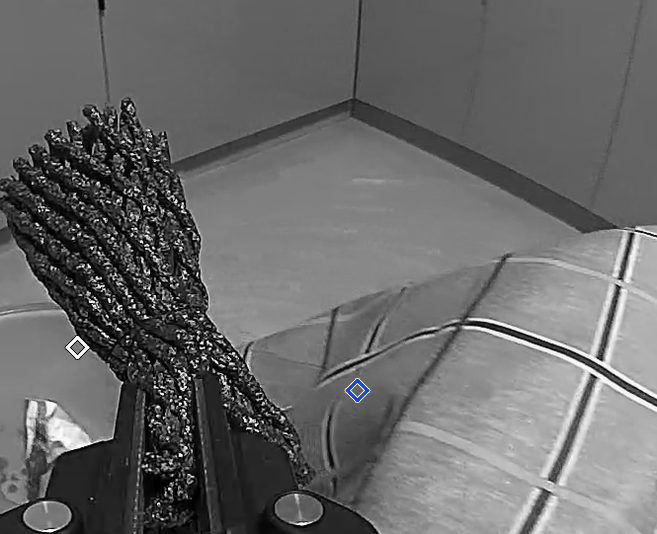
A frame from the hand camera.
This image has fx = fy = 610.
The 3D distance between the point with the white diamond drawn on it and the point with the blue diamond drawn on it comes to 16.0 centimeters.
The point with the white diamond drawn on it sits 32.3 centimeters from the camera.
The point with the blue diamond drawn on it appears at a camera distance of 33.6 centimeters.
